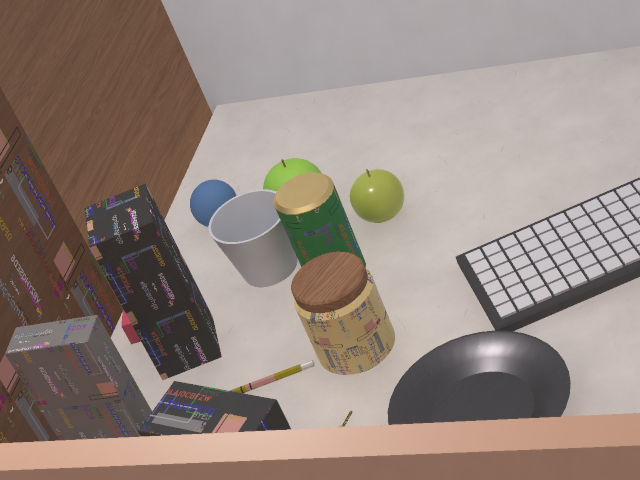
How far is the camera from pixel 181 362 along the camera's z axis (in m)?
1.572

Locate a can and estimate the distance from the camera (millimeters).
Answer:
[314,217], 1531 millimeters

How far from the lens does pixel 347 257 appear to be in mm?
1471

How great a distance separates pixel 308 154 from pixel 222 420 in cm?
51.6

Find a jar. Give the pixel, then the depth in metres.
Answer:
(342, 313), 1.438 metres

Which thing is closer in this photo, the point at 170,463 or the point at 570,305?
the point at 170,463

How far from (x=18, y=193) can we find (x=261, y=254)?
60.4 cm

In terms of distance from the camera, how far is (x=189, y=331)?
1.551 metres

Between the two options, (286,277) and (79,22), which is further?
(79,22)

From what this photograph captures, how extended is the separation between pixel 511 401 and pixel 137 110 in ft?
8.139

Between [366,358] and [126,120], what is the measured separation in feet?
7.688

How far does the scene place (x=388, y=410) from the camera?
1.408 m

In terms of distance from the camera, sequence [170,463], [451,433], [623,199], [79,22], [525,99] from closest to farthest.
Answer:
1. [451,433]
2. [170,463]
3. [623,199]
4. [525,99]
5. [79,22]

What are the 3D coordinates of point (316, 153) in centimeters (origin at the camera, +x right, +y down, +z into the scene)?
(-0.4, -10.5, 181.4)

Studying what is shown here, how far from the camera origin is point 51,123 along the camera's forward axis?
3.831m

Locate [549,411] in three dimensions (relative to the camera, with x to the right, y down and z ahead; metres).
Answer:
(0.208, 0.156, 1.351)

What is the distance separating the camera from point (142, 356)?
162.4cm

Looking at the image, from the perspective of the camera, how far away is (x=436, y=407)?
4.643ft

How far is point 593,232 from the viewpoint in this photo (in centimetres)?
151.3
